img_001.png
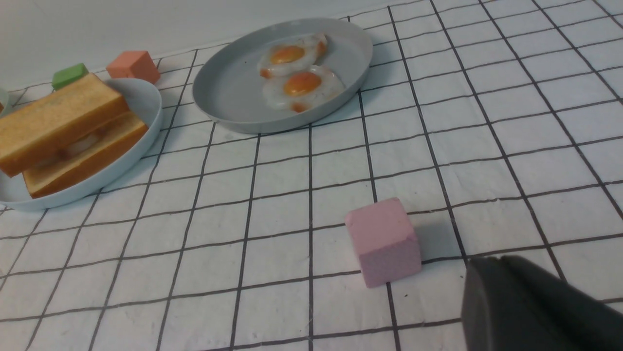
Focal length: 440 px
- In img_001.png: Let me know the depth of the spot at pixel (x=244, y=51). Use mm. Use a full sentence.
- The distance between the lens and the spot at pixel (x=244, y=51) is 505 millimetres.
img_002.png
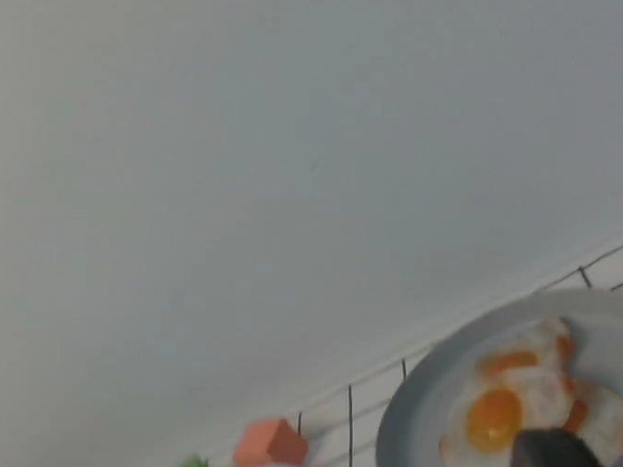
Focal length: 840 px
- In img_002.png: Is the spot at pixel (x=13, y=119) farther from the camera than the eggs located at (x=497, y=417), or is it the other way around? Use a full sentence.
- Between the eggs located at (x=497, y=417) and the spot at pixel (x=13, y=119), the one that lies farther from the camera is the spot at pixel (x=13, y=119).
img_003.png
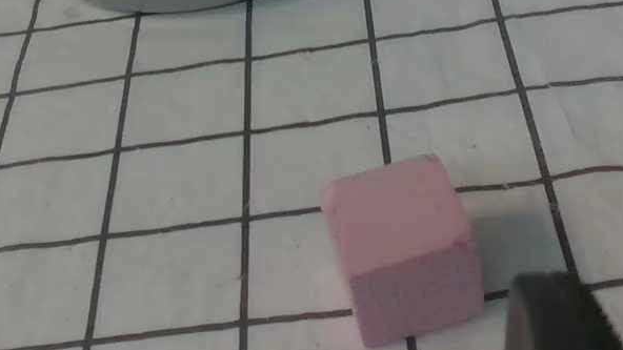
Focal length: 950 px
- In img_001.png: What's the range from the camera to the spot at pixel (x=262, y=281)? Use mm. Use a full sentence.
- The spot at pixel (x=262, y=281) appears at a camera distance of 292 millimetres.
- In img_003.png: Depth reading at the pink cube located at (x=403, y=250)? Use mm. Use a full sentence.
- The camera is separated from the pink cube located at (x=403, y=250) by 252 millimetres.
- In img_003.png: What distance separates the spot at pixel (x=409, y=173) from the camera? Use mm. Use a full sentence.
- As far as I can tell, the spot at pixel (x=409, y=173) is 268 millimetres from the camera.
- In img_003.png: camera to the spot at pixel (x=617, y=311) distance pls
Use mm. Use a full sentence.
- Measured from the camera, the spot at pixel (x=617, y=311) is 271 millimetres away.
